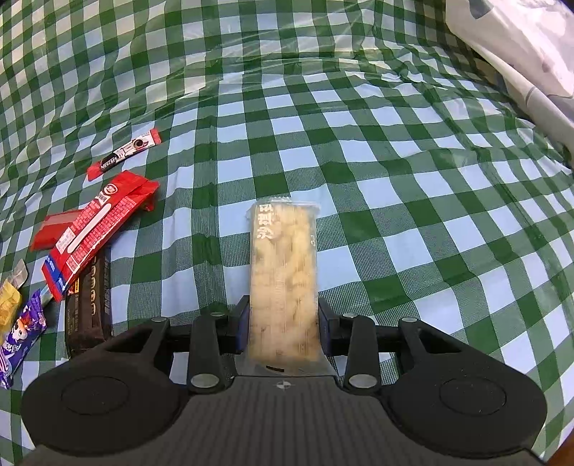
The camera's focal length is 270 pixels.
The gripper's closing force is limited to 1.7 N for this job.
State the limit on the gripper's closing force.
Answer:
1.7 N
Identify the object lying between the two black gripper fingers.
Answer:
It is a long, clear packet with tan, lumpy contents.
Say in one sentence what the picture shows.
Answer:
A black gripper reaches over a checked cloth towards a clear packet of tan contents, with other colourful packets lying to the left.
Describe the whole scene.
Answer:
A green and white checked cloth is spread over a surface, with a clear packet of tan, lumpy contents lying near the middle. Several small wrapped packets in red, dark brown, purple and yellow are grouped at the left. Black gripper parts fill the bottom of the view, and something whitish is at the top right corner.
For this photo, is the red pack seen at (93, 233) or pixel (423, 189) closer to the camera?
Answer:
red pack seen at (93, 233)
